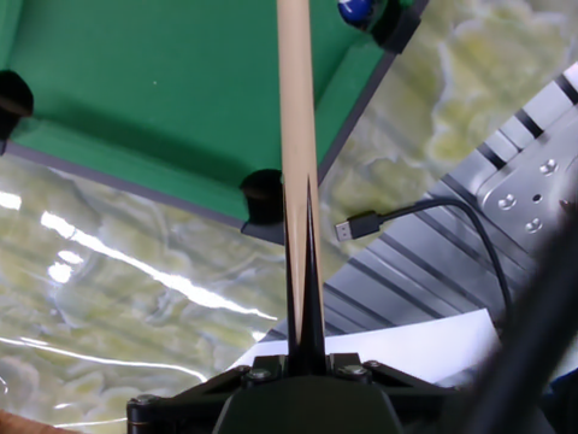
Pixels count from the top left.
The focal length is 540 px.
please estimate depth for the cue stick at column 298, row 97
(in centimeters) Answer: approximately 16.8 centimeters
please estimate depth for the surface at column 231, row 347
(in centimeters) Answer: approximately 58.6 centimeters
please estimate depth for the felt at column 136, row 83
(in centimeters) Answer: approximately 34.4 centimeters
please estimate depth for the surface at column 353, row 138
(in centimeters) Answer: approximately 44.8 centimeters
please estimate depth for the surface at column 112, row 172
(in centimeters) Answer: approximately 36.1 centimeters
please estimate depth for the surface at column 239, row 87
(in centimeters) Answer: approximately 35.4 centimeters
